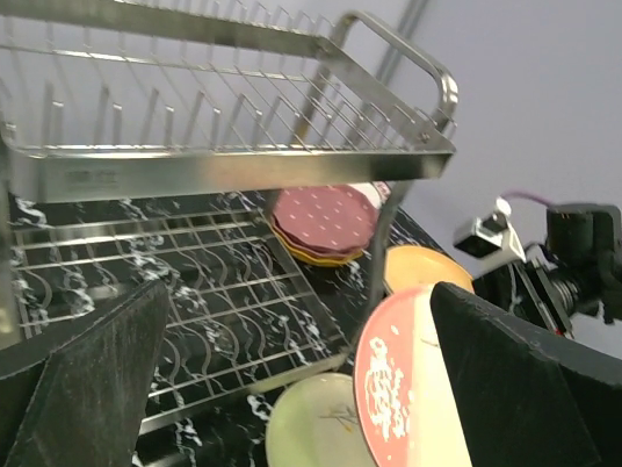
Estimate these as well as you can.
> i need the depth for pixel (272, 117)
38 in.
> How far is pixel (385, 191) from where the picture was taken?
42 in.
> camera to pixel (312, 40) distance pls
22 in.
> Can you tell how far pixel (182, 105) is from the camera?
32 in.
